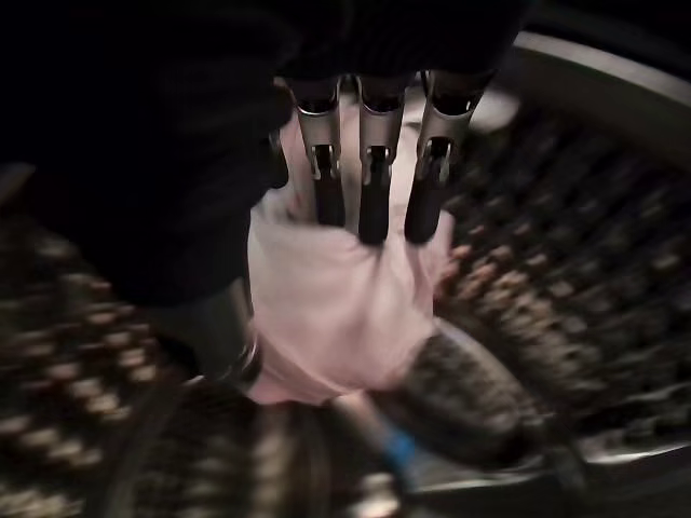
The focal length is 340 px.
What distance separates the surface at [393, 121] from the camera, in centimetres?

12.1 centimetres

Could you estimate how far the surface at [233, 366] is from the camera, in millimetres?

95 millimetres

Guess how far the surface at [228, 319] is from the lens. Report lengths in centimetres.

8.2 centimetres

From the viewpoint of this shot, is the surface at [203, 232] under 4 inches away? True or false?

True

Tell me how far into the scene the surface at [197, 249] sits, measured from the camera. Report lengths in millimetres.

64 millimetres

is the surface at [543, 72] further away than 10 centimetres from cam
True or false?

True

